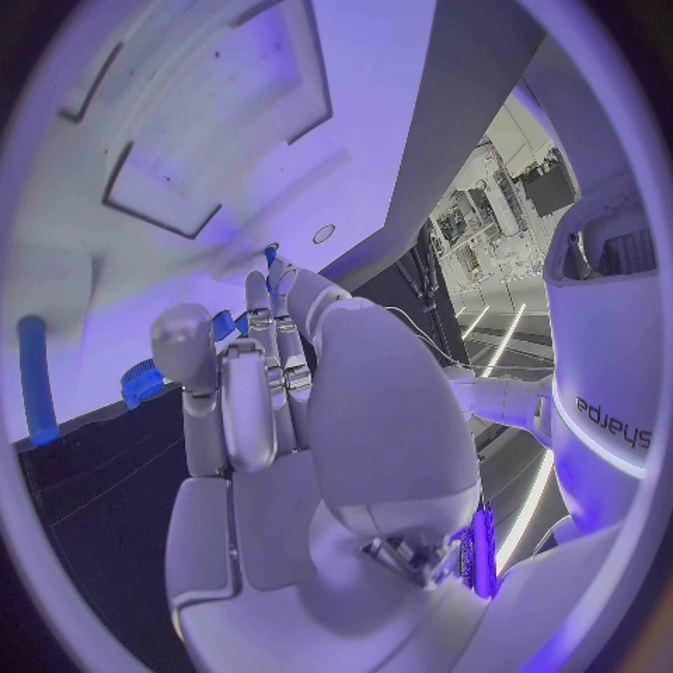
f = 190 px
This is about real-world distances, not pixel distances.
The estimated distance from point (243, 218) to point (412, 166) is 15.5 cm.
Point (261, 206) has a depth from the camera of 9.3 cm.
Point (243, 236) lies at roughly 10.4 cm from the camera.
Weighing point (213, 290) against point (243, 218) for camera distance, the nearer is point (243, 218).
In this image, the depth of point (227, 293) is roughly 14.8 cm.
The distance separating point (243, 236) and point (213, 290) is roughly 5.2 cm.
The distance from the camera to point (384, 225) is 24.8 cm.
Point (261, 206) and point (384, 225) sit about 20.6 cm from each other.
